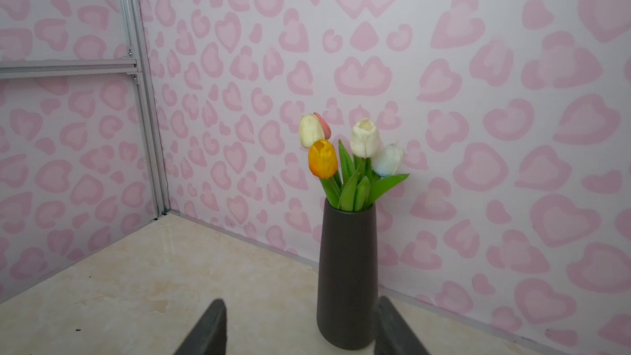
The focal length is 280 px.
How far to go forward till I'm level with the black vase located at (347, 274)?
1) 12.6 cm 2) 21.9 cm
2)
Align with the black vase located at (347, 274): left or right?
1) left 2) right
2)
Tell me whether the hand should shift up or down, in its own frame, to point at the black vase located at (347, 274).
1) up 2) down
2)
